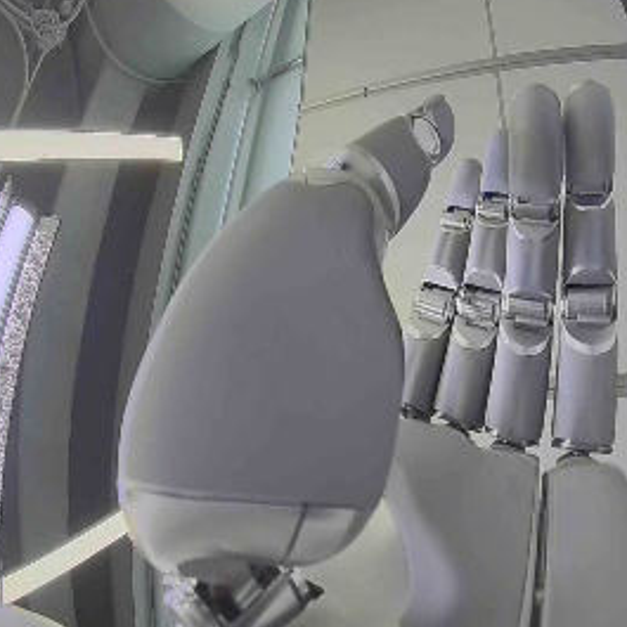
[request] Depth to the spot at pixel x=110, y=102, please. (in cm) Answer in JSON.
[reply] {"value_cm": 159}
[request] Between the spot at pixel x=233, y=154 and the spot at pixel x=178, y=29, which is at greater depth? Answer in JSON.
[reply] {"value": "spot at pixel x=233, y=154"}
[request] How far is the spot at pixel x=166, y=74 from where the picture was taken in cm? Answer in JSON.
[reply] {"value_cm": 184}
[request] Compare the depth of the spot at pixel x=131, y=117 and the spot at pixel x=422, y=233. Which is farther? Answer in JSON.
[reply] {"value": "spot at pixel x=131, y=117"}
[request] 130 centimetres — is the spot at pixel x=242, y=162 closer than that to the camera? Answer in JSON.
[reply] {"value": false}
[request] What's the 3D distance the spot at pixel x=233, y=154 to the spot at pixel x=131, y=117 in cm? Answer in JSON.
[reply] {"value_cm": 71}
